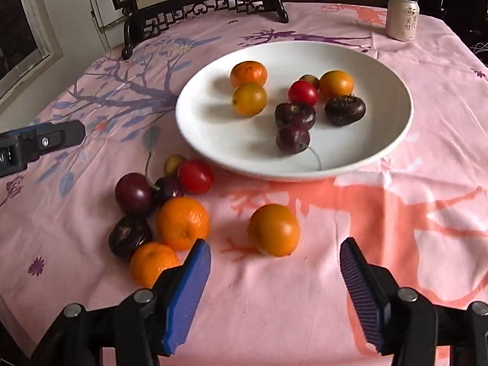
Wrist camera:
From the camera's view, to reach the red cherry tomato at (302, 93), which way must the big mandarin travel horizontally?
right
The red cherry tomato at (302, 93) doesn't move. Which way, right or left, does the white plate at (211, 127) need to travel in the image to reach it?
right
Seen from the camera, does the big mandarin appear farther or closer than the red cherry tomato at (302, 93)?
closer
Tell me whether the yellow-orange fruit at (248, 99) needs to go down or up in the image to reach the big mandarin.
down
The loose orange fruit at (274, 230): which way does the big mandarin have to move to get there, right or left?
right
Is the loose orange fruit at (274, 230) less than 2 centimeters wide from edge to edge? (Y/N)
N
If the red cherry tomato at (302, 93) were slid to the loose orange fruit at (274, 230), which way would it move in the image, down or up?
down
